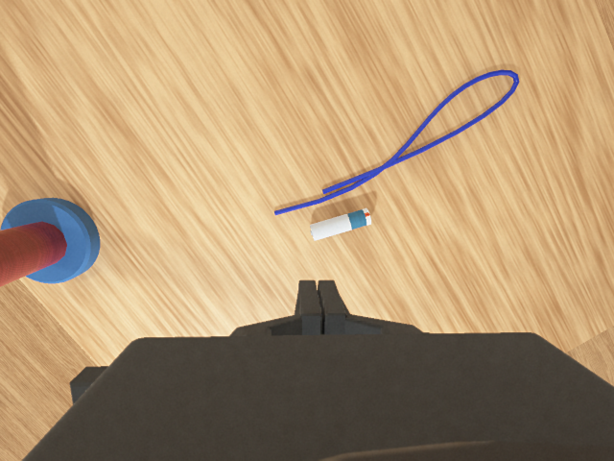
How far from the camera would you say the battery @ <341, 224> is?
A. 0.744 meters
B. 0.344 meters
B.
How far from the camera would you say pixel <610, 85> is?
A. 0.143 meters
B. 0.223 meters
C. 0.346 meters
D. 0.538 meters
C.
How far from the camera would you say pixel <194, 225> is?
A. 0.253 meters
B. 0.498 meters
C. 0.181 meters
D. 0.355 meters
D.
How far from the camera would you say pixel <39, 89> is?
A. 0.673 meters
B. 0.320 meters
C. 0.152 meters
B.
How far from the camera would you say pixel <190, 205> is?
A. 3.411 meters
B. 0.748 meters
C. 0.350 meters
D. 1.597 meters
C.
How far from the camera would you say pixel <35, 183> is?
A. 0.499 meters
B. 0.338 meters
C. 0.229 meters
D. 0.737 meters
B.
